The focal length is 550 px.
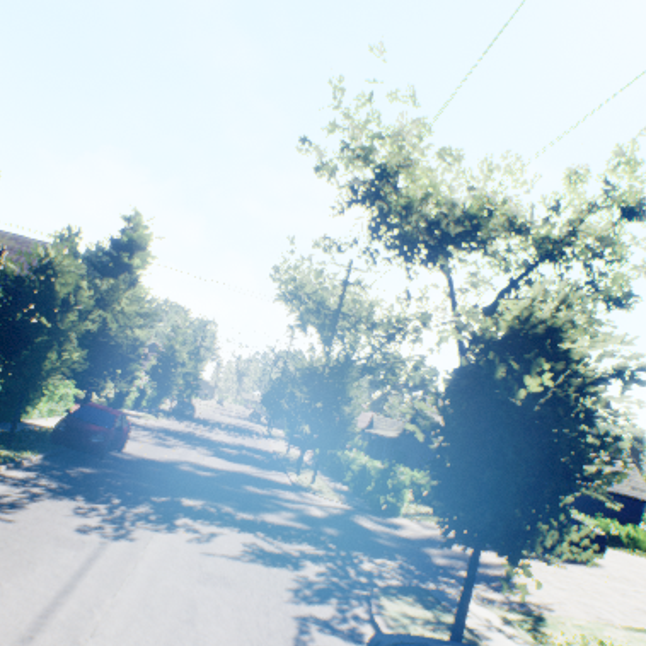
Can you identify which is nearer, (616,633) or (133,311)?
(616,633)

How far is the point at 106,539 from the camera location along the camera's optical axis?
9.87 metres

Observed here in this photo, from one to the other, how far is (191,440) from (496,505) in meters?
26.9

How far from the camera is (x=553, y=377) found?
8923mm

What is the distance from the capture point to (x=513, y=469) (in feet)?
26.6

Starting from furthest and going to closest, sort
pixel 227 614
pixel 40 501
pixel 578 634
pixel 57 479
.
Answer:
pixel 57 479 > pixel 578 634 > pixel 40 501 > pixel 227 614

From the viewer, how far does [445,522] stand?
9330mm

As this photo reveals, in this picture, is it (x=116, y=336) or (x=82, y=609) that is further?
(x=116, y=336)

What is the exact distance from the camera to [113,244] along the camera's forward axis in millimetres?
39296

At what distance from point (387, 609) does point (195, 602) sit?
4.04 m

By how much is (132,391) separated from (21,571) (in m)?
34.3

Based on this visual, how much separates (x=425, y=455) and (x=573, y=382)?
1610 inches

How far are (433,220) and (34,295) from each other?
20107mm

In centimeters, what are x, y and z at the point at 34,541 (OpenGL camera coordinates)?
(-505, -384, -872)

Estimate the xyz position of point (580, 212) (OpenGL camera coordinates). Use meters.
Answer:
(12.13, 5.09, -28.45)

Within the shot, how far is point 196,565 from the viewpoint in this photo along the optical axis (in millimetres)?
9910

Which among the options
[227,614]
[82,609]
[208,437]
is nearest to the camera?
[82,609]

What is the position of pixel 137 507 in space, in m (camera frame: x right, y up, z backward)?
(-4.71, -4.68, -12.94)

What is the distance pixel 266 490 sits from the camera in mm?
21150

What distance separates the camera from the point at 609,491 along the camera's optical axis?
36.8 m

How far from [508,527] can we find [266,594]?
14.3 ft

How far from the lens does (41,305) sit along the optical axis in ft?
51.7
